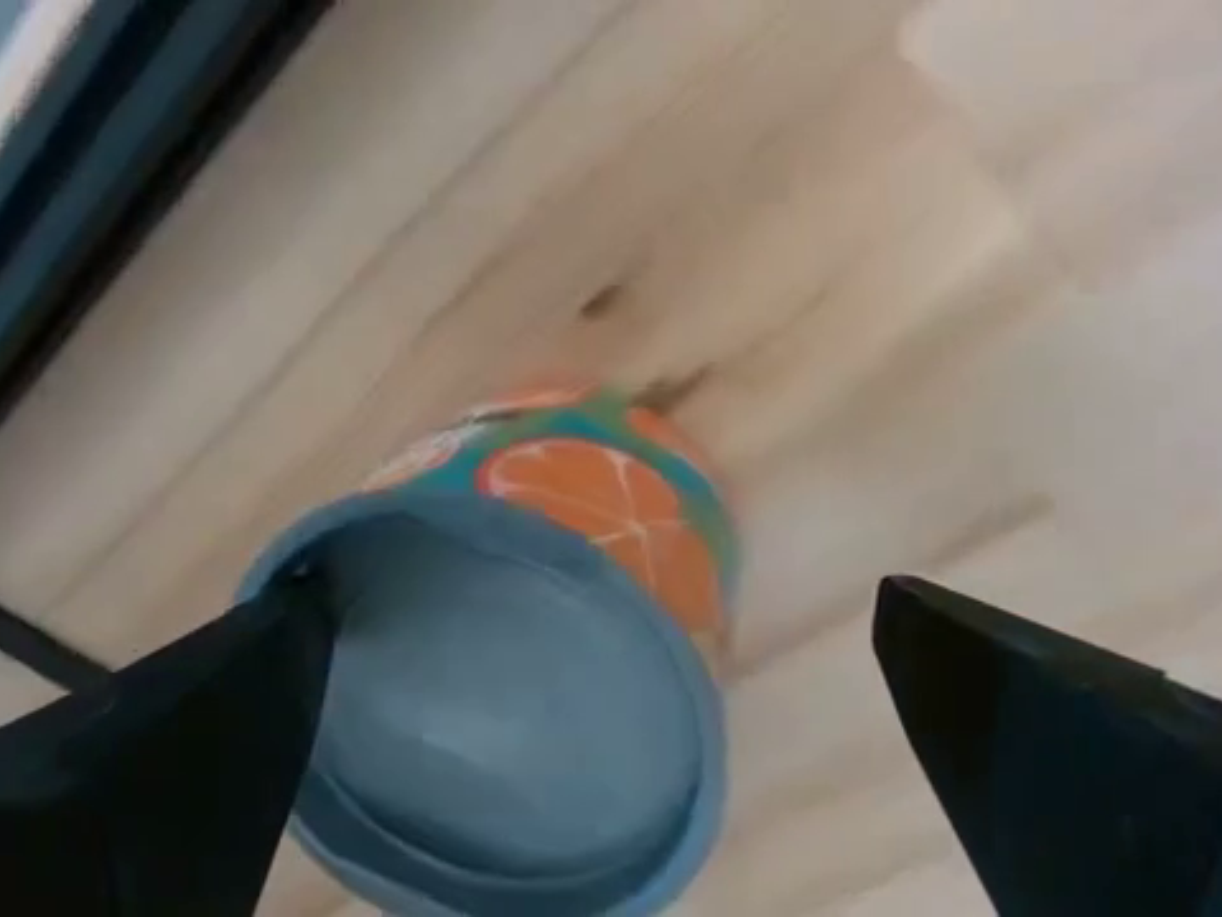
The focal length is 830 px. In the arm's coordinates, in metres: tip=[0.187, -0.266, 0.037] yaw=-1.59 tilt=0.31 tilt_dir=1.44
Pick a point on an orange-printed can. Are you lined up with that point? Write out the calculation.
Orange-printed can: pixel (497, 701)
Where the gripper would land: (619, 604)
Error right in the image ≈ -0.015 m
Error up in the image ≈ -0.014 m
Image right, in the arm's axes = (cos(yaw), sin(yaw)) = (cos(-1.59), sin(-1.59)) = (-0.019, -1.000)
Image up, in the arm's axes = (-sin(yaw), cos(yaw)) = (1.000, -0.019)
Move = error right * image right + error up * image up = -0.015 * (-0.019, -1.000) + (-0.014) * (1.000, -0.019) = (-0.014, 0.015) m
Goal = tip + move = (0.187, -0.266) + (-0.014, 0.015) = (0.173, -0.251) m
Distance to move = sqrt((-0.014)^2 + 0.015^2) = 0.021 m
Lined up (within 0.02 m)? 0.021 >= 0.02, so no
